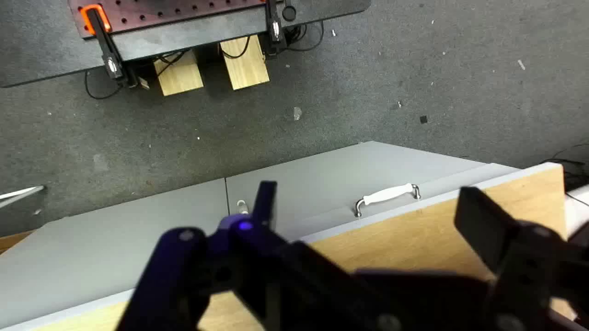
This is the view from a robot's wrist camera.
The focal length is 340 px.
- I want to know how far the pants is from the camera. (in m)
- I don't see the pants anywhere in the frame.
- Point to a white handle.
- (386,195)
